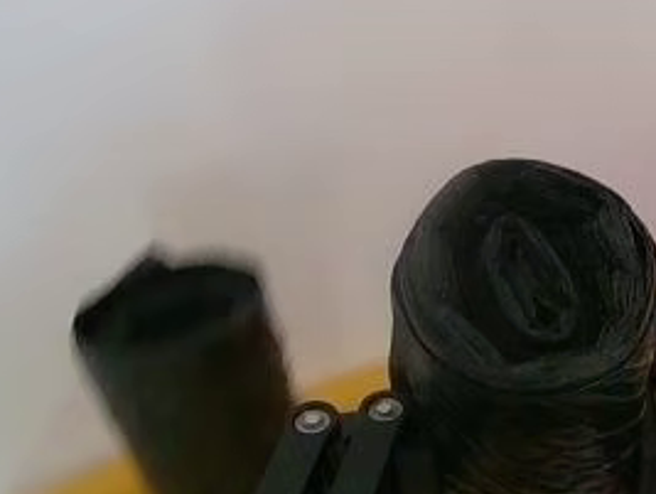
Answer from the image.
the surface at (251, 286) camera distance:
26 cm
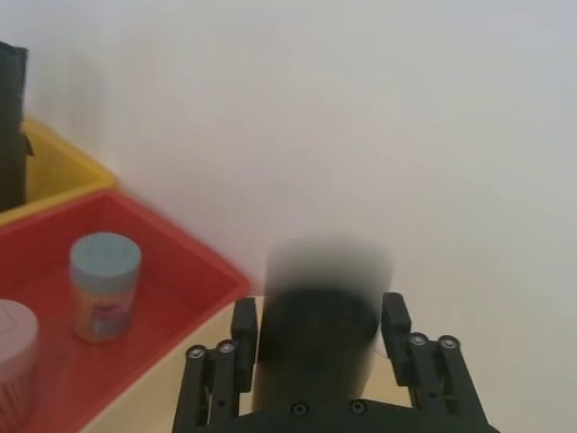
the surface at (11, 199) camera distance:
41 cm
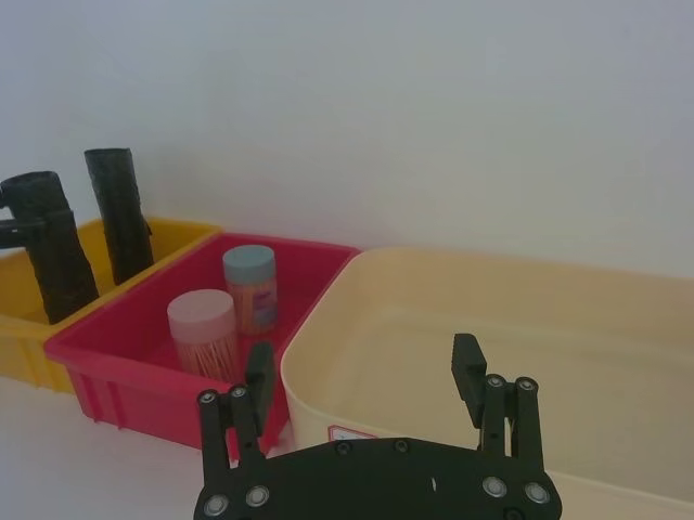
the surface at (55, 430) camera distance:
32 cm
